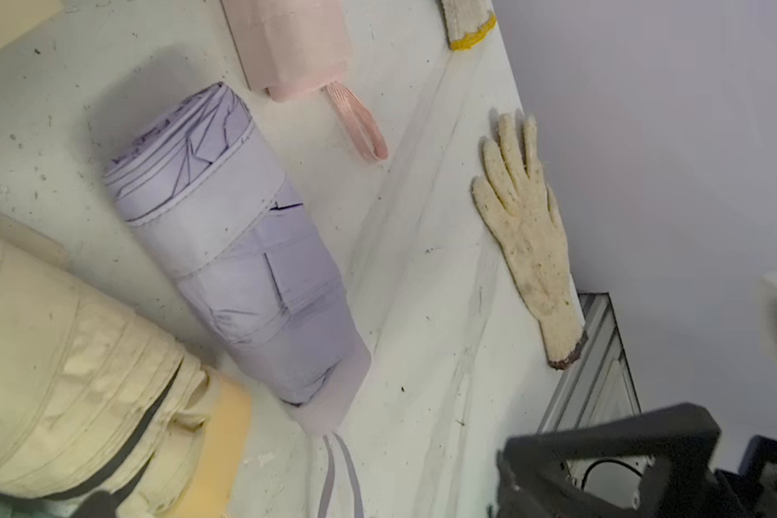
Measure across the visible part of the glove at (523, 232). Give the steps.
Physical size ≈ 21.1 cm
Endpoints: (496, 130), (560, 369)
Apparent size = √((560 − 496)² + (369 − 130)²) = 247 px
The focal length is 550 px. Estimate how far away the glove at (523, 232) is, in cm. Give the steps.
Distance = focal length × physical size / apparent size = 550 × 21.1 / 247 = 47.0 cm
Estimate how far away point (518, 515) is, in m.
0.086
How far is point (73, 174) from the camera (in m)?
0.216
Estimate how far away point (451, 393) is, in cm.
38.6
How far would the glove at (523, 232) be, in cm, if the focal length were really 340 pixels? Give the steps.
Distance = focal length × physical size / apparent size = 340 × 21.1 / 247 = 29.0 cm
